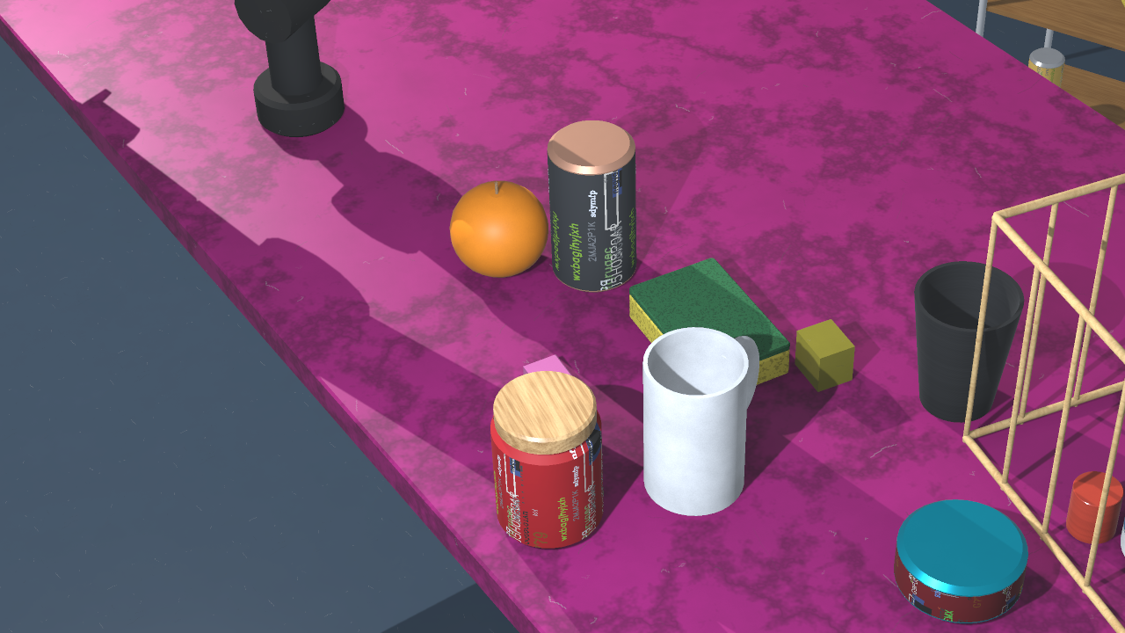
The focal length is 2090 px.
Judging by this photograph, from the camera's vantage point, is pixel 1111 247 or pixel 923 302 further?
pixel 1111 247

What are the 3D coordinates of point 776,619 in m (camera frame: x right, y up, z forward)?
(0.140, -0.198, 1.369)

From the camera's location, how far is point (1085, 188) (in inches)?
53.83

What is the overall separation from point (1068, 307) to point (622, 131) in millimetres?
365

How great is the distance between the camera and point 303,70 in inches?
69.20

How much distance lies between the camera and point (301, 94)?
1.771 meters

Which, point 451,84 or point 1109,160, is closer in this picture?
point 1109,160

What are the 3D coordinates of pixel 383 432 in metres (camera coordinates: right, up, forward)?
(-0.129, -0.084, 1.512)

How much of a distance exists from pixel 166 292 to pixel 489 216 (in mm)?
1549

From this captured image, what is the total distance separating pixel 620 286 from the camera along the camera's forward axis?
162.5cm

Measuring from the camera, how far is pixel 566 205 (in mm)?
1567

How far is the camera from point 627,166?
1551 mm

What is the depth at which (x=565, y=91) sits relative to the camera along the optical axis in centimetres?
182.3

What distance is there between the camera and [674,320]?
1.548 meters

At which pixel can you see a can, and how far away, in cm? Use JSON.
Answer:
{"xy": [961, 561], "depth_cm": 135.5}

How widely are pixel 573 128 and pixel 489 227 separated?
98mm

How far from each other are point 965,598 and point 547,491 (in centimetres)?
27.8

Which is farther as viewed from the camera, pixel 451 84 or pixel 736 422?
pixel 451 84
